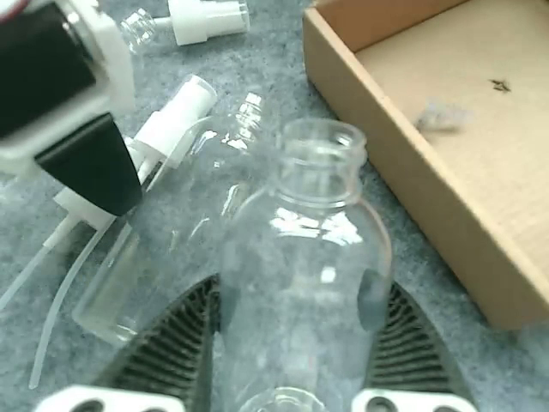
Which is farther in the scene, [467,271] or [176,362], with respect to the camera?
[467,271]

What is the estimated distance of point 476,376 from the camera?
0.486 feet

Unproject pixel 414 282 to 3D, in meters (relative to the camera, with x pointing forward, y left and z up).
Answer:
(0.162, -0.055, -0.032)

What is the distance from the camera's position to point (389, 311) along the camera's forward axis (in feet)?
0.346

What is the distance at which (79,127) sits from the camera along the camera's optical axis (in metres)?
0.107

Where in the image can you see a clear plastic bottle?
(299, 248)

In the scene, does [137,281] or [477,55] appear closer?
[137,281]

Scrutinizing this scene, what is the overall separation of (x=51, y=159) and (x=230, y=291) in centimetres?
6.1

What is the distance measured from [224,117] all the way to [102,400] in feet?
0.497

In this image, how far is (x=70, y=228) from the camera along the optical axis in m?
0.174

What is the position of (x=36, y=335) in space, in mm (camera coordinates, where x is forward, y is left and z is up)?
(159, 102, -53)

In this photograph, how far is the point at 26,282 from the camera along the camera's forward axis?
0.551ft

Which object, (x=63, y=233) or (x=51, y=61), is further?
(x=63, y=233)

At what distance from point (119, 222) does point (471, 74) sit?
0.622ft

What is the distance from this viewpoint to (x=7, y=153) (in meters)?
0.098

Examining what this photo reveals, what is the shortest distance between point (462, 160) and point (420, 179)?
4.8 centimetres

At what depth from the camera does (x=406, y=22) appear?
0.692 feet

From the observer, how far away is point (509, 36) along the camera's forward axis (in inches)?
8.22
